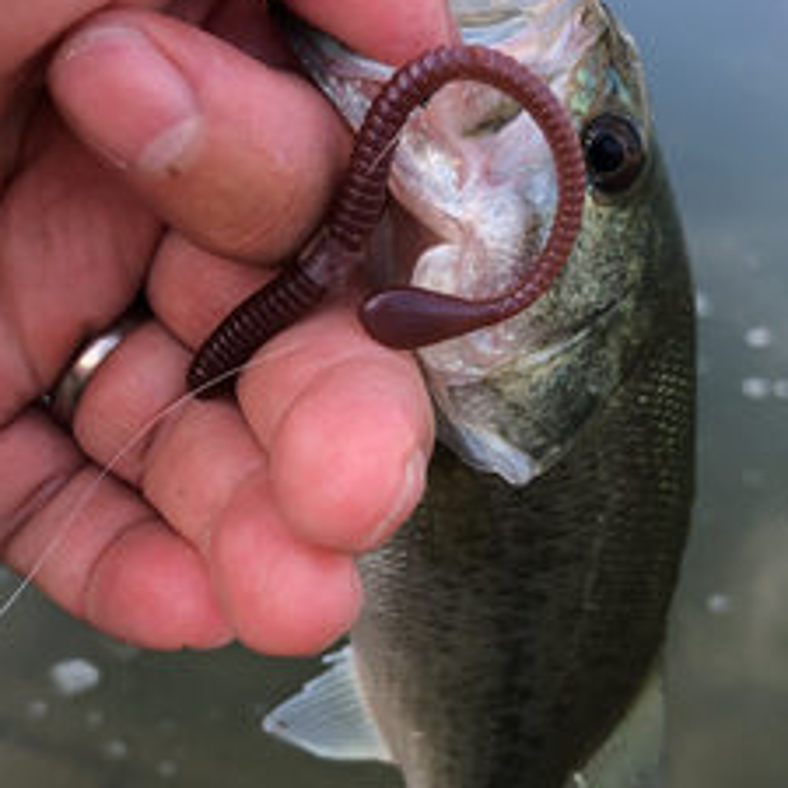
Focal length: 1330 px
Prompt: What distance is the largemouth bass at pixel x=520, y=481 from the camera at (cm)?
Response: approx. 22.2 cm

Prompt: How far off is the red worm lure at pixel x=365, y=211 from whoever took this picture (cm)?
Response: approx. 18.5 cm

